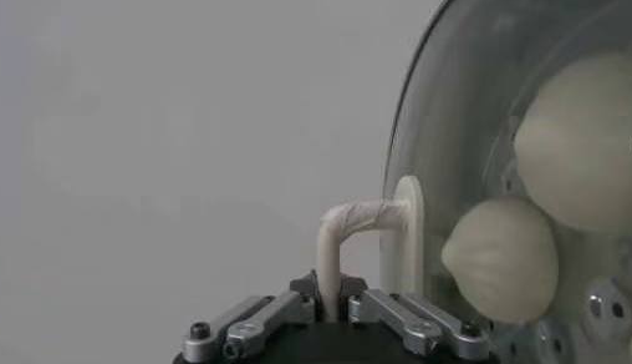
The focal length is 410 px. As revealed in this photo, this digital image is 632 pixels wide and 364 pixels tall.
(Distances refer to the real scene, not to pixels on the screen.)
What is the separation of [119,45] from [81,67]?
0.049m

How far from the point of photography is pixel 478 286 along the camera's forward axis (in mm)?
240

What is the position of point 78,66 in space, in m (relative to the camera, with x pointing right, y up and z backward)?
(-0.270, 0.131, -0.456)

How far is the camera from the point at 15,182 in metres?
0.454

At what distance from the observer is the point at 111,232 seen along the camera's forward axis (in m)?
0.480

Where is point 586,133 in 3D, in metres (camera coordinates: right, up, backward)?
(0.101, 0.018, -0.155)

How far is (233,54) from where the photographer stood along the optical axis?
496 millimetres

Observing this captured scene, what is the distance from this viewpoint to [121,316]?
0.484 meters

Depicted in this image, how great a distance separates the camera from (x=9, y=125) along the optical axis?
44.7 centimetres

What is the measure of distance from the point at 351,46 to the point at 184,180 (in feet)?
0.871

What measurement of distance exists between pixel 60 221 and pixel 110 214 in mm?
56

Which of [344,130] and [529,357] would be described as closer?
[529,357]

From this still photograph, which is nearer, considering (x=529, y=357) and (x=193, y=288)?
(x=529, y=357)

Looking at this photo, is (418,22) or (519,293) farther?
(418,22)

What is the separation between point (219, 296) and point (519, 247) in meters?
0.378

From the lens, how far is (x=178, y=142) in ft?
1.609

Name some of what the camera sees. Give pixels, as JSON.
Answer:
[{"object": "glass", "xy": [474, 94]}]

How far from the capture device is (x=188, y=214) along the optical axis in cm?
49.5
